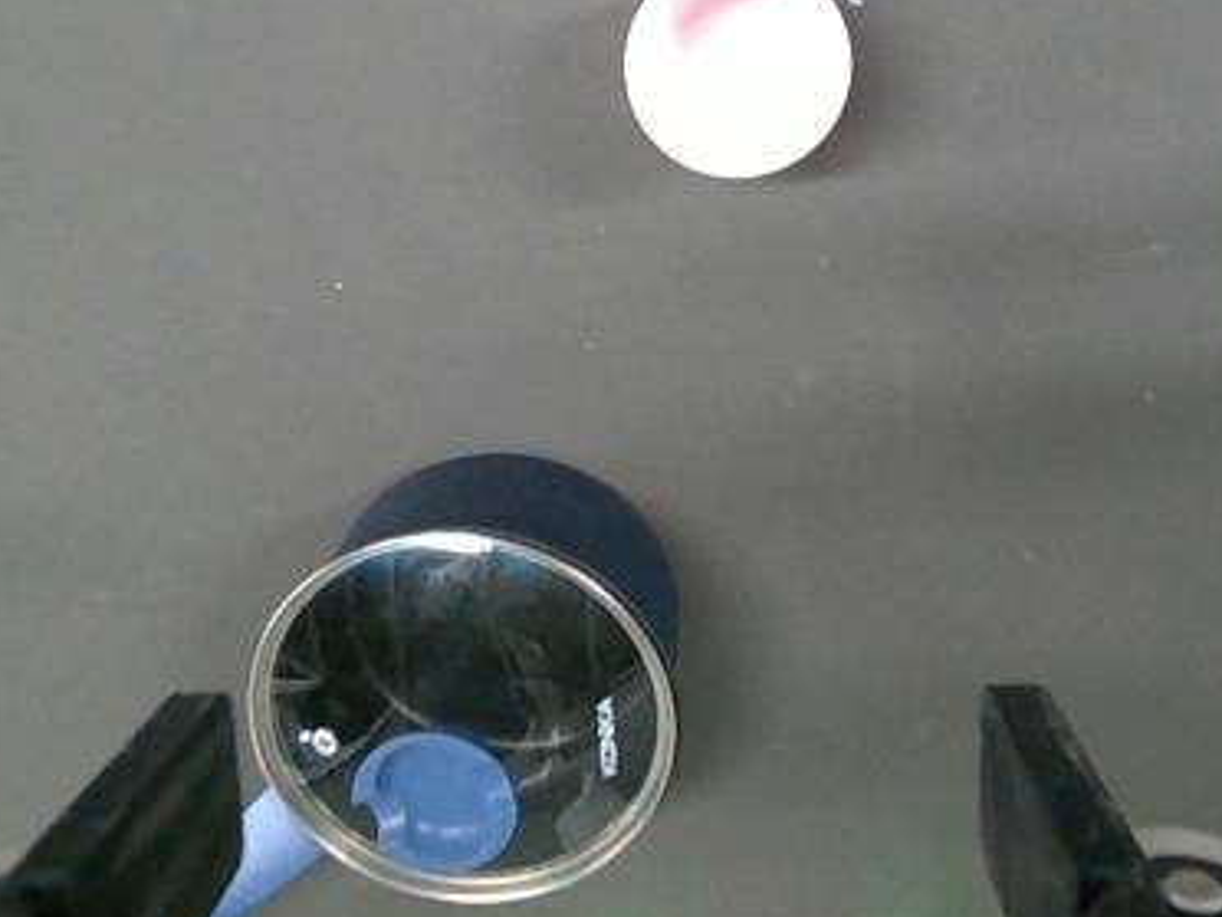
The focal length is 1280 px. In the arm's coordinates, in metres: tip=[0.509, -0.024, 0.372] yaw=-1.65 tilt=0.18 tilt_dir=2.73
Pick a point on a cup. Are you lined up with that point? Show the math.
Cup: at (744, 67)
Going straight down, the gripper lands at: (721, 210)
Error right in the picture ≈ 0.011 m
Error up in the picture ≈ 0.062 m
Picture right, in the arm's axes = (cos(yaw), sin(yaw)) = (cos(-1.65), sin(-1.65)) = (-0.079, -0.997)
Picture up, in the arm's axes = (-sin(yaw), cos(yaw)) = (0.997, -0.079)
Move = error right * picture right + error up * picture up = 0.011 * (-0.079, -0.997) + 0.062 * (0.997, -0.079) = (0.061, -0.016) m
New position = tip + move = (0.509, -0.024) + (0.061, -0.016) = (0.570, -0.040) m
Distance to move = sqrt(0.061^2 + (-0.016)^2) = 0.063 m
Lined up (within 0.02 m)? 0.063 >= 0.02, so no
